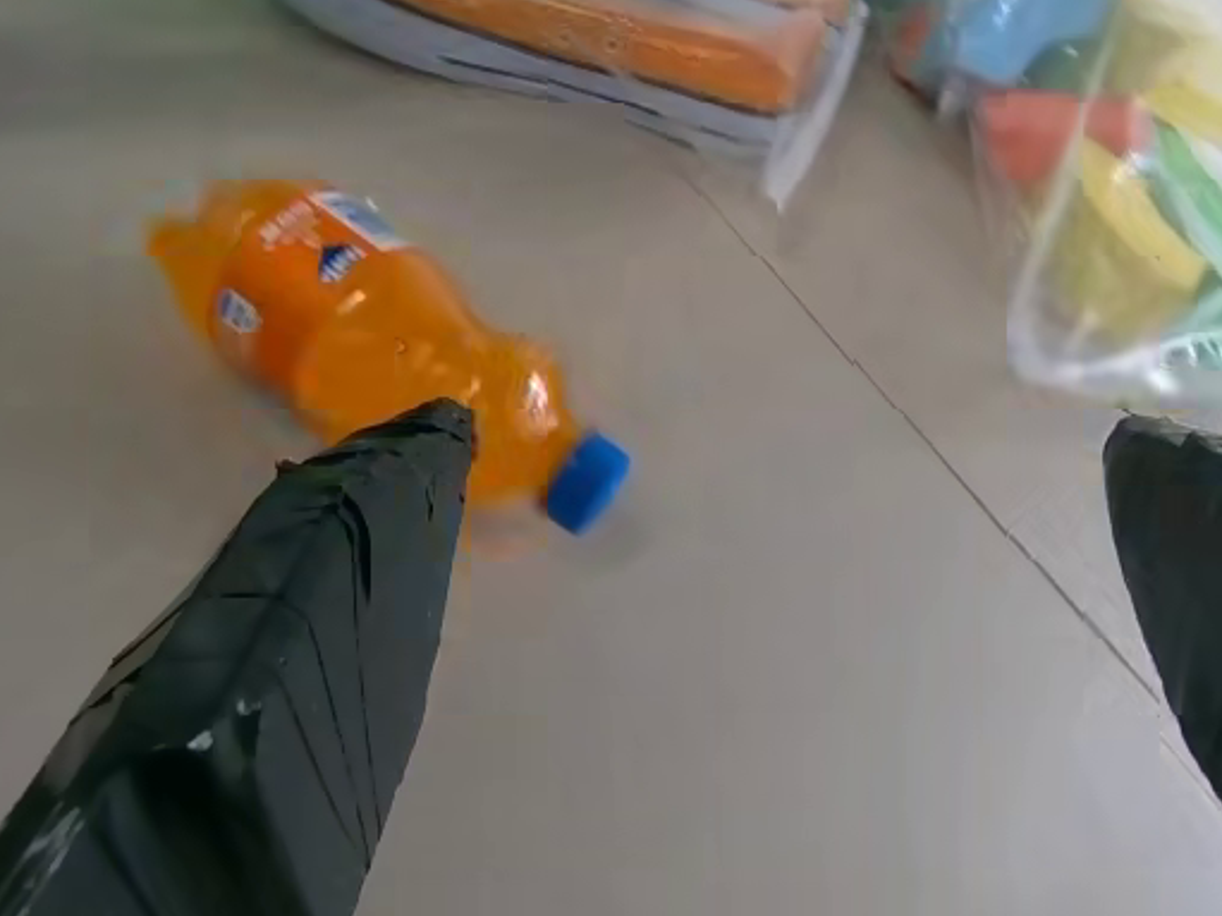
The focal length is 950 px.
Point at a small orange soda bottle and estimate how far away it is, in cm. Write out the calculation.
Position in the image: (288, 273)
Edges: (204, 201), (586, 526)
Size in pixels = √((586 − 204)² + (526 − 201)²) = 502 px
True size ≈ 15.0 cm
Depth = focal length × true size ÷ size in pixels = 950 × 15.0 ÷ 502 = 28.4 cm
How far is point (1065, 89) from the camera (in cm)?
51.3
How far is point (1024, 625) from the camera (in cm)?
32.7
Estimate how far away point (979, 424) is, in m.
0.390
